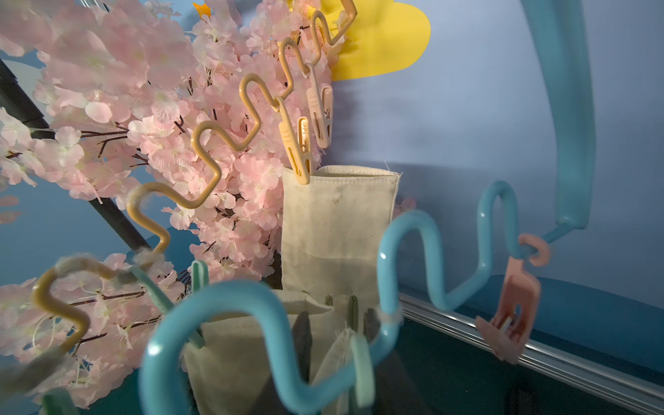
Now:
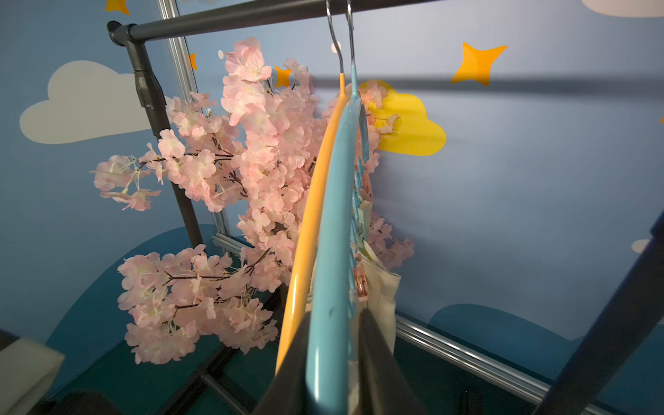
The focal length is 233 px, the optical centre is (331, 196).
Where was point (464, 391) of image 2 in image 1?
[511, 389]
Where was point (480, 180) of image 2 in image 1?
[497, 83]
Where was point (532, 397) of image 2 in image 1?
[618, 400]
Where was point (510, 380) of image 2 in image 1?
[580, 377]
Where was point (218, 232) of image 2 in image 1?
hidden
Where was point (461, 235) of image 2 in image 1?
[478, 181]
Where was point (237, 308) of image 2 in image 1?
hidden
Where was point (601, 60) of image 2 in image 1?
out of view
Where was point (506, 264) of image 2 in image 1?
[559, 213]
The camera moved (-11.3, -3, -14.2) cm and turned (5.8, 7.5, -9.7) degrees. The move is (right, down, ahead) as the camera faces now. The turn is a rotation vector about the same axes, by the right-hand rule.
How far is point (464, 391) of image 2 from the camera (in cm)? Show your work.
Same point in image 1: (511, 389)
Lens distortion: small, but non-square pixels can throw off triangulation
Depth by eye ≈ 53.4 cm
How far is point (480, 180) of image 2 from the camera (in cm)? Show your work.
Same point in image 1: (497, 83)
Lens distortion: small, but non-square pixels can throw off triangulation
Depth by eye ≈ 41.9 cm
